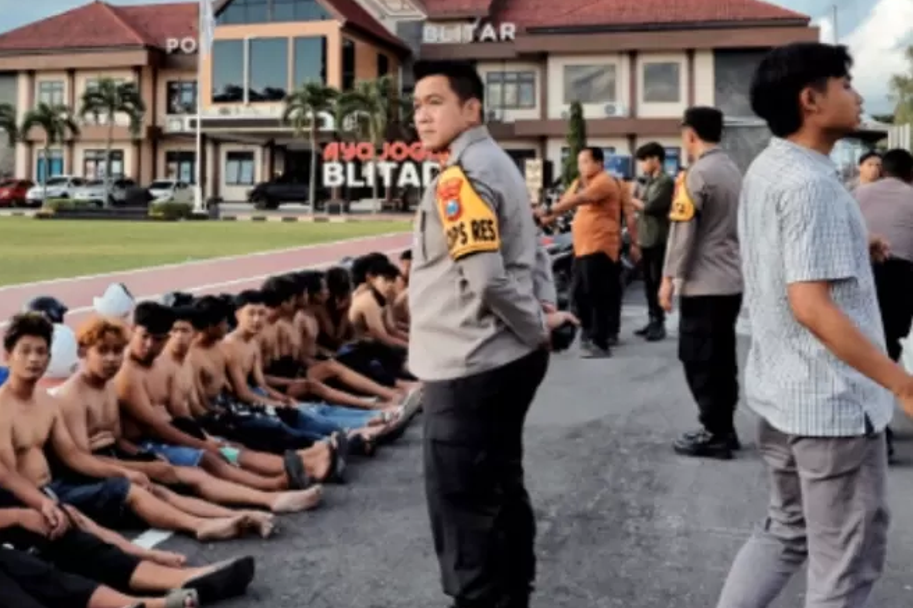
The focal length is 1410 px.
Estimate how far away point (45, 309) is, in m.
7.840
